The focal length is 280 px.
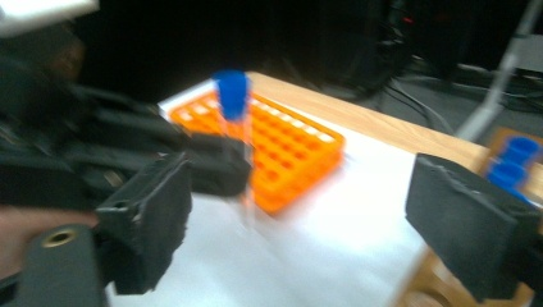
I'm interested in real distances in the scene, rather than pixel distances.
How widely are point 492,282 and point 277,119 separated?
1.040ft

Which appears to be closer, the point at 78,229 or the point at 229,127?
the point at 78,229

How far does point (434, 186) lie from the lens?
7.6 centimetres

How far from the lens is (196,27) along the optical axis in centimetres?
119.8

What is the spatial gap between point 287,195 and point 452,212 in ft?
0.753

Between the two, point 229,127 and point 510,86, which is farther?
point 510,86

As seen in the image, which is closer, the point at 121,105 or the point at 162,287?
the point at 121,105

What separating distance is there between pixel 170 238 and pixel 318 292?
198mm

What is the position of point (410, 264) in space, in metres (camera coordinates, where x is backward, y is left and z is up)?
(-0.249, -0.126, -0.100)

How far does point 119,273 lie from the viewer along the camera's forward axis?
2.64 inches

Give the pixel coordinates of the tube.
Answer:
[235, 128]

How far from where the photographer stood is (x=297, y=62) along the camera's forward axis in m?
1.612

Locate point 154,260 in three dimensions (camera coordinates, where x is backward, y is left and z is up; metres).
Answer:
(-0.071, 0.030, -0.027)

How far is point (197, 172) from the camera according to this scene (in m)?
0.141

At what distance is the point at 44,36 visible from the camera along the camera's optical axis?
11.3 cm

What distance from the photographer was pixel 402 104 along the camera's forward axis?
1.603 metres

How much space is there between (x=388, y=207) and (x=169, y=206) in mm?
274

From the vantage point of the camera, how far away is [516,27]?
61.45 inches
